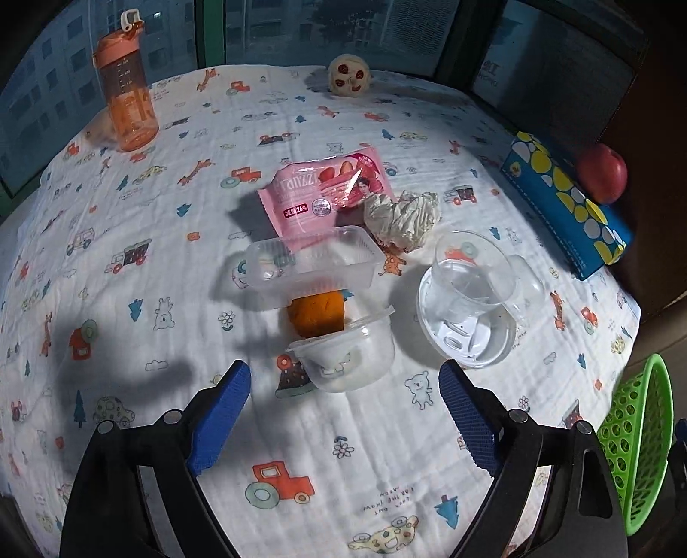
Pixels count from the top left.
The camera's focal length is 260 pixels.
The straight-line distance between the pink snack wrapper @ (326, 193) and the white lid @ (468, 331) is 6.5in.
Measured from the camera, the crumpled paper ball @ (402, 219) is 7.4in away.
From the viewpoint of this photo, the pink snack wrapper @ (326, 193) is 8.6in away.
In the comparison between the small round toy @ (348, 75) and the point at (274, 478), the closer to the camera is the point at (274, 478).
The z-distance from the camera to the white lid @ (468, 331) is 7.8in.
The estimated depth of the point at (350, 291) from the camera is 8.0in.
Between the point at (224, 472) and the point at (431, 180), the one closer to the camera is the point at (224, 472).
